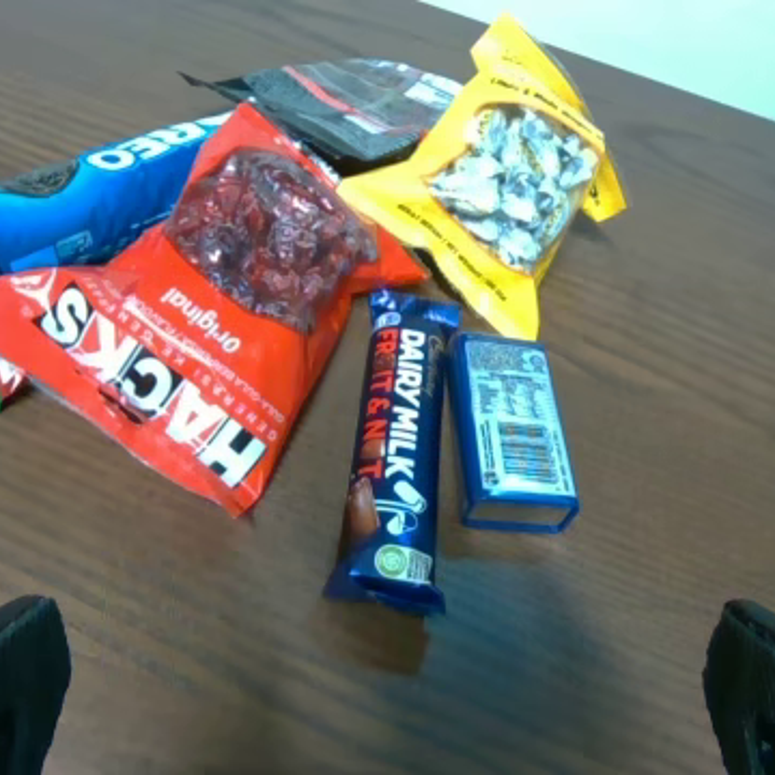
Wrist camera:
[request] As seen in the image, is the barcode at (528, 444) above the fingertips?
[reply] yes
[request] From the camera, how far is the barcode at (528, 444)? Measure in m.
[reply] 0.253 m
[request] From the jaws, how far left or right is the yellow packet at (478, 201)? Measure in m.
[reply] 0.043 m to the right
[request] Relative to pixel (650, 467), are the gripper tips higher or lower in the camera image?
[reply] lower
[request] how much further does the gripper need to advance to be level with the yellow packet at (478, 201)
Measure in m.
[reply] 0.244 m
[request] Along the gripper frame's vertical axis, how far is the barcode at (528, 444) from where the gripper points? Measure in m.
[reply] 0.058 m down
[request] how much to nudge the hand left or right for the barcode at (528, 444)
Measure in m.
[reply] 0.053 m to the right
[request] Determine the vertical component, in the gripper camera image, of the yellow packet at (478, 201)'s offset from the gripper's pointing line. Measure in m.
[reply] 0.010 m up
